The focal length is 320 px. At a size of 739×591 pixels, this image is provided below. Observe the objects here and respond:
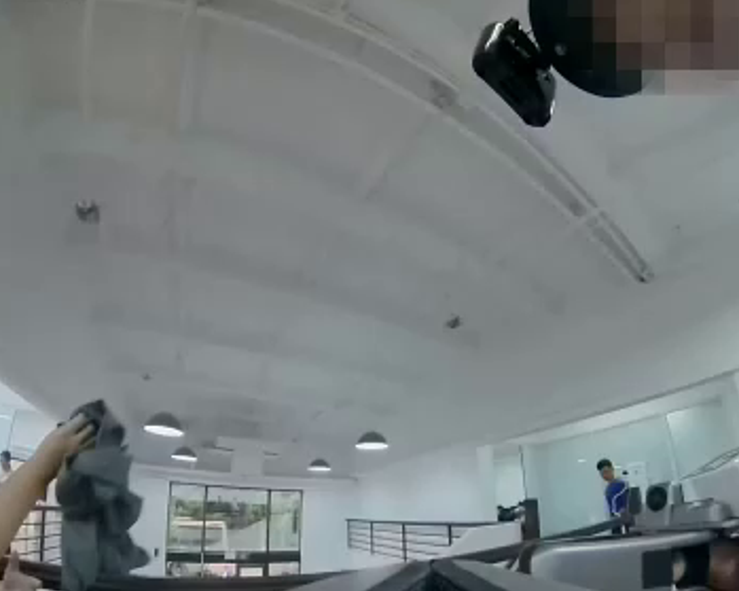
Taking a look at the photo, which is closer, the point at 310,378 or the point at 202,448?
the point at 310,378

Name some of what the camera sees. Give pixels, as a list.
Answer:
- garment (98, 498)

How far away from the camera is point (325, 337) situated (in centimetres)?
437.8

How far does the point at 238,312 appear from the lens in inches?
158.69

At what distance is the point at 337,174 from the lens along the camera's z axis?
8.502 ft

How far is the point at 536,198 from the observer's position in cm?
248.5

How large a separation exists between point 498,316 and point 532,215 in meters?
1.553

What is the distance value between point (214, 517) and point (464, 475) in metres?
5.487

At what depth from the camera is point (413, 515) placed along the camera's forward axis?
4.555m

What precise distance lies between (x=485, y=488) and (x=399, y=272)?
322.2 cm

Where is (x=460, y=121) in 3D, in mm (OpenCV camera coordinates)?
(520, -1100, 1947)

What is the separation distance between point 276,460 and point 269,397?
5.637ft

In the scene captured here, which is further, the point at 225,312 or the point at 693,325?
the point at 225,312

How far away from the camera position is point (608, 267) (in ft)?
9.438

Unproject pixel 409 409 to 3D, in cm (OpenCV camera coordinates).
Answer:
(67.7, 196.0, 526.9)

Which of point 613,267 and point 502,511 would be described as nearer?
point 613,267

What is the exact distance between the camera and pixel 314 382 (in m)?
5.237

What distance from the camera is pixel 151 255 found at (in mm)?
3258
